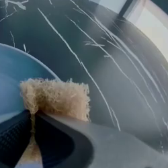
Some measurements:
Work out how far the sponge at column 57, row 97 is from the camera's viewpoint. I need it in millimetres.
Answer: 113 millimetres.
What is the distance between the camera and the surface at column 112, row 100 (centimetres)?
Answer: 18 centimetres.
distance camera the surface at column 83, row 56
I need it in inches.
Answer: 8 inches.
